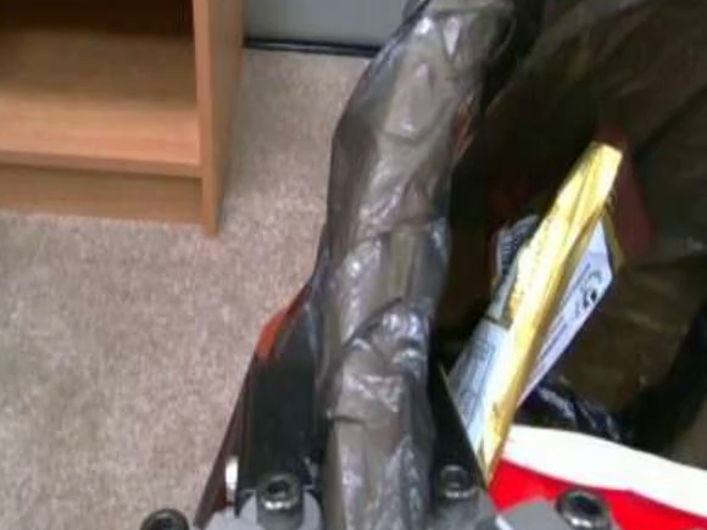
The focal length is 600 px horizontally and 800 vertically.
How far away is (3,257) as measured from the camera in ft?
2.01

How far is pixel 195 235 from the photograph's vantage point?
672mm

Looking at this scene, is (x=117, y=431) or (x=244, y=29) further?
(x=244, y=29)

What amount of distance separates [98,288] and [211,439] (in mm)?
192

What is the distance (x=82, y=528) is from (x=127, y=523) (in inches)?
1.42

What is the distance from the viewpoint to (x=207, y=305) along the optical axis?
0.61 metres

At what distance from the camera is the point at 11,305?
0.58 metres

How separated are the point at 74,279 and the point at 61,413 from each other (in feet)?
0.44

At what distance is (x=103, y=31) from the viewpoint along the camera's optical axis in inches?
30.45

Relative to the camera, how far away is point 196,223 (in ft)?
2.24

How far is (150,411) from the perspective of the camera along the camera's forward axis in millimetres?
528

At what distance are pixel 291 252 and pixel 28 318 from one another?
0.919 ft

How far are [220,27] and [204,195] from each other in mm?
130

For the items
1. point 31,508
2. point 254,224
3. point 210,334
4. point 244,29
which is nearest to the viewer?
point 31,508

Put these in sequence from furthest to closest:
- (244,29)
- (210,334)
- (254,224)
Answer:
(244,29) → (254,224) → (210,334)

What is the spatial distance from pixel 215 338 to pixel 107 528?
178mm

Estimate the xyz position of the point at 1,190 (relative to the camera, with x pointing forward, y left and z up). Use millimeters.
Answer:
(648, 396, 64)

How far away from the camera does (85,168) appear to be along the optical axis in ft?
2.08

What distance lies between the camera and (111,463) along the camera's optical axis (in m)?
0.49

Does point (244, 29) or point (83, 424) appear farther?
point (244, 29)

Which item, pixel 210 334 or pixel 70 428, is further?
pixel 210 334

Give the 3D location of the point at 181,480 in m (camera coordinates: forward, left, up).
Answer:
(0.492, 0.146, -0.137)

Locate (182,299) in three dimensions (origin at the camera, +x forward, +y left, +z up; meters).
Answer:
(0.613, 0.177, -0.027)
